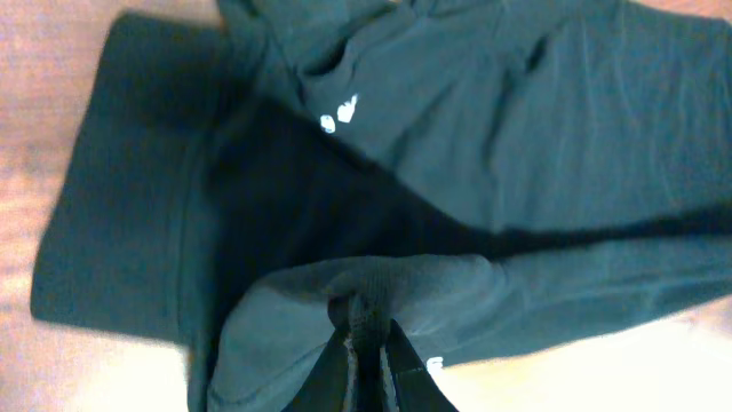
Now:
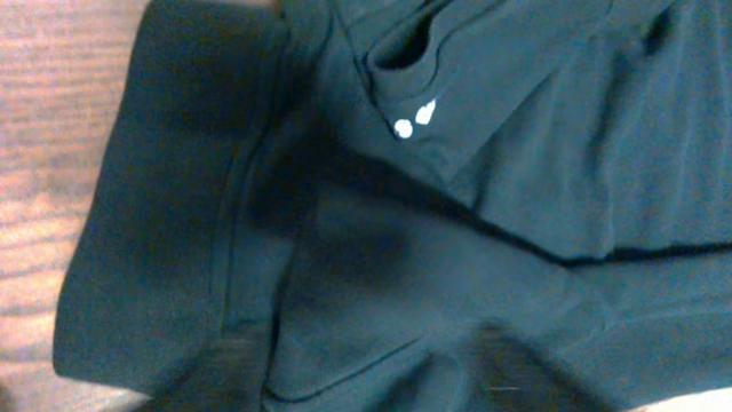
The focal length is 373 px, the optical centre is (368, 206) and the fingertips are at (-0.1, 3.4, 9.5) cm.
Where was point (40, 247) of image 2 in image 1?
[17, 217]
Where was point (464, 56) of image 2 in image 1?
[377, 67]
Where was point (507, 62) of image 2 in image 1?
[413, 73]
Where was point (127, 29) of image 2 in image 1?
[96, 37]
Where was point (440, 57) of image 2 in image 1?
[356, 67]
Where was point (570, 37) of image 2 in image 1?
[464, 56]
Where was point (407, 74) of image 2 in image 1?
[328, 79]
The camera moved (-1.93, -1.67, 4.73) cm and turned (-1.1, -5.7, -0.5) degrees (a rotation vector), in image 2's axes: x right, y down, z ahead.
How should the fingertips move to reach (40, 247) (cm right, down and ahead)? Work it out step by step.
Same point in image 1: (17, 217)
Lens distortion: small
With the camera's turn undone = (17, 217) rotated by (1.1, 5.7, 0.5) degrees = (81, 207)
Shift in x = 81 − 40 = 41 px
Pixels from centre = 81 − 368 = -287 px
Depth = (focal length × move right − pixels from centre × move ahead) / shift = (373 × (-1.93) − (-287) × 4.73) / 41 = (-719.89 − (-1357.51)) / 41 = 637.62 / 41 = 15.6 cm
Right of the camera ≈ -13.9 cm
Down from the camera ≈ 1.8 cm
Offset = (right, down, depth) − fingertips = (-13.9, 1.8, 15.6) − (-0.1, 3.4, 9.5) = (-13.8, -1.6, 6.1) cm
If I closed now, would that point be between the fingertips? no
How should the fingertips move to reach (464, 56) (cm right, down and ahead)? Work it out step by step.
Same point in image 1: (377, 67)
Lens distortion: small
With the camera's turn undone = (377, 67) rotated by (1.1, 5.7, 0.5) degrees = (416, 58)
Shift in x = 416 − 464 = -48 px
Pixels from centre = 416 − 368 = 48 px
Depth = (focal length × move right − pixels from centre × move ahead) / shift = (373 × (-1.93) − 48 × 4.73) / (-48) = (-719.89 − 227.04) / (-48) = -946.93 / (-48) = 19.7 cm
Right of the camera = (x − centre x) × depth / focal length = (464 − 368) × 19.7 / 373 = 5.1 cm
Down from the camera = (y − centre y) × depth / focal length = (56 − 206) × 19.7 / 373 = -7.9 cm
Offset = (right, down, depth) − fingertips = (5.1, -7.9, 19.7) − (-0.1, 3.4, 9.5) = (5.2, -11.3, 10.2) cm
If I closed now, would that point be between the fingertips? no
